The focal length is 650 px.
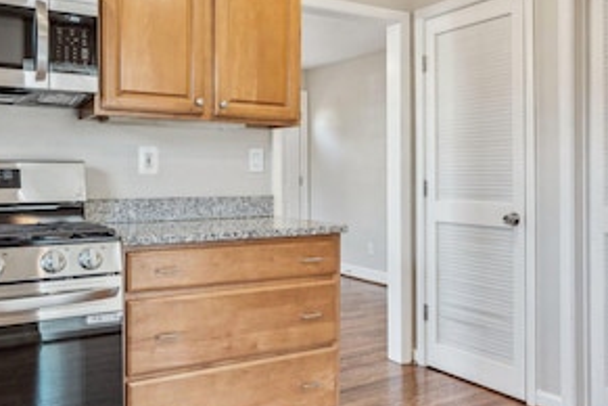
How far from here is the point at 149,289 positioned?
2252mm

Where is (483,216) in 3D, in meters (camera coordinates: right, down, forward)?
(0.92, 0.07, 3.25)

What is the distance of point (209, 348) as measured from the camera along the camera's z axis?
237 centimetres

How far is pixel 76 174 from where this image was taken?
2.60 m

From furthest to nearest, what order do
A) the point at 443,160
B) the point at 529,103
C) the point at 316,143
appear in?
1. the point at 316,143
2. the point at 443,160
3. the point at 529,103

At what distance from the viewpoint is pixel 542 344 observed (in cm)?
297

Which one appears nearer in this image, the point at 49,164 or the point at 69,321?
the point at 69,321

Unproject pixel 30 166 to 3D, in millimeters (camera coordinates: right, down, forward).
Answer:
(-1034, -139, 2519)

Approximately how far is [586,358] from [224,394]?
1623mm

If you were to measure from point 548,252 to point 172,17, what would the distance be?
6.30 feet

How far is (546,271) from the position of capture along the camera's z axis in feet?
9.58

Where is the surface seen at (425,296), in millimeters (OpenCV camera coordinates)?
(698, 531, 3661)

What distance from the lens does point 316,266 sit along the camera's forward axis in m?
2.59

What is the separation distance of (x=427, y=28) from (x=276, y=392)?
84.4 inches

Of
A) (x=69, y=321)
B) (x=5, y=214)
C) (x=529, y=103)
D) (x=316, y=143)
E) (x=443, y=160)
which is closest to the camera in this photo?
(x=69, y=321)

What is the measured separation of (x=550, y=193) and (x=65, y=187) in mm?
2075

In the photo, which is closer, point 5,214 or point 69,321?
point 69,321

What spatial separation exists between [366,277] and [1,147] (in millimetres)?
4510

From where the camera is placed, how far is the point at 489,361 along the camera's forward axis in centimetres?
326

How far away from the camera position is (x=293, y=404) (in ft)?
8.39

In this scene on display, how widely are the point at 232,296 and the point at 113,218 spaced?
0.69 m

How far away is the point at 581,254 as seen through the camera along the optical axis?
9.22 ft

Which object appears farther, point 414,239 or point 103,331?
point 414,239
